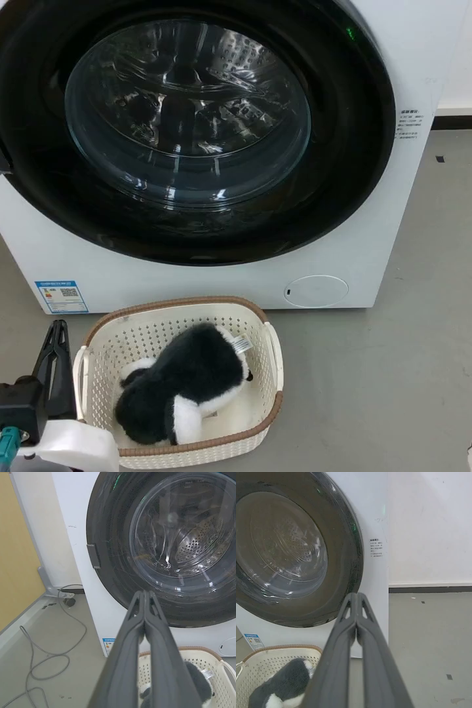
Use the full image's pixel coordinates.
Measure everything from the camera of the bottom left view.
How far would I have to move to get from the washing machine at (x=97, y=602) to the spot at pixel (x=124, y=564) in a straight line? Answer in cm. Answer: 16.6 centimeters
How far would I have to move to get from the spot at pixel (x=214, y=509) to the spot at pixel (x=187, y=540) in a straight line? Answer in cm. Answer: 9.7 centimeters
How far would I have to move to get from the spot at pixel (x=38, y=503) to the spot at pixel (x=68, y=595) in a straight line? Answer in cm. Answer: 56.6 centimeters
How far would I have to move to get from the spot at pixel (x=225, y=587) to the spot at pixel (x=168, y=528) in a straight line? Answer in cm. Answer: 23.1 centimeters
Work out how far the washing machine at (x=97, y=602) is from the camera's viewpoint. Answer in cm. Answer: 52.7 centimeters
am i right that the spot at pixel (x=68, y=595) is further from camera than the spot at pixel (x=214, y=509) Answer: Yes
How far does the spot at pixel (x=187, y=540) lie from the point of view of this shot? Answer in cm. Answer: 40.7 centimeters
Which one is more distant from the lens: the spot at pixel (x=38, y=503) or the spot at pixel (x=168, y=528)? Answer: The spot at pixel (x=38, y=503)
